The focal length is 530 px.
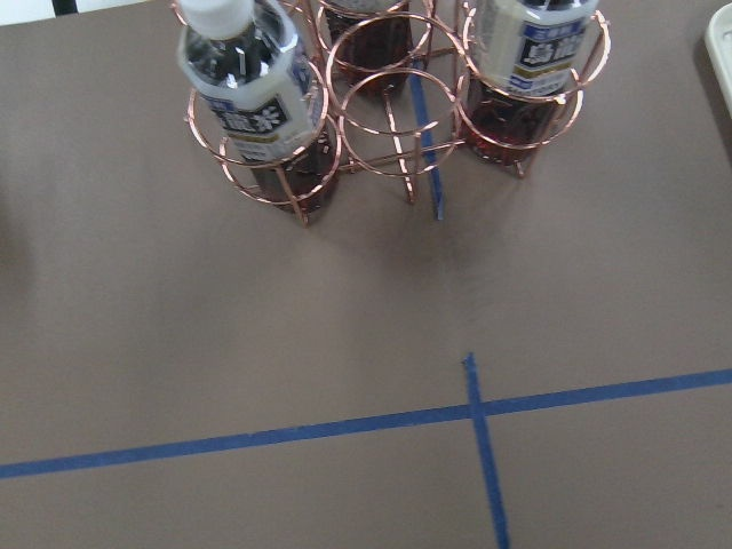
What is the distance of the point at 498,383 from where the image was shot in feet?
1.263

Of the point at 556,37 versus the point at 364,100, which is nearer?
the point at 556,37

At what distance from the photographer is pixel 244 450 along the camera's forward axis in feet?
1.275

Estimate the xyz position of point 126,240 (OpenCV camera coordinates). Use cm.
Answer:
(-19.7, -3.0, 43.8)

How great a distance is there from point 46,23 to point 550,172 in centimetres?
48.2

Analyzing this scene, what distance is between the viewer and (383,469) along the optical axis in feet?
1.237

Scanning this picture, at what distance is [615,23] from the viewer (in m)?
0.449

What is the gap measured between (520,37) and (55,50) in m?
0.435

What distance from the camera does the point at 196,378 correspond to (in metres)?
0.405

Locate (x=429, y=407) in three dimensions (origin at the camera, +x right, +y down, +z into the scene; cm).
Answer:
(4.5, 9.4, 38.5)

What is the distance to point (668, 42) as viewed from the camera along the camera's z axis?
44.1cm

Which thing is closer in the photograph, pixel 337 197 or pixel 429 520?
pixel 429 520

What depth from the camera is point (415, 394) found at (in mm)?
388

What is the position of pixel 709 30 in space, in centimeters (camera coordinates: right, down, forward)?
(27.7, -20.0, 42.7)

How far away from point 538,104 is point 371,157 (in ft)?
0.481

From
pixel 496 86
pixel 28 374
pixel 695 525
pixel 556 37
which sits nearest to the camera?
pixel 556 37

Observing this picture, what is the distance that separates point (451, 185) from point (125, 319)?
11.01 inches

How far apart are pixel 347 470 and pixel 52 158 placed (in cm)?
36.5

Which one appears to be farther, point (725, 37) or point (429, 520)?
point (725, 37)

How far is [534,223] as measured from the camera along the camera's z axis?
412 mm

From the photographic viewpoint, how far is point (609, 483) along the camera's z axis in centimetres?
36.1

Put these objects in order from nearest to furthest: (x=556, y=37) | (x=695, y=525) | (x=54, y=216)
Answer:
(x=556, y=37) → (x=695, y=525) → (x=54, y=216)

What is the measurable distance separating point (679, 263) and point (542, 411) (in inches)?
5.96
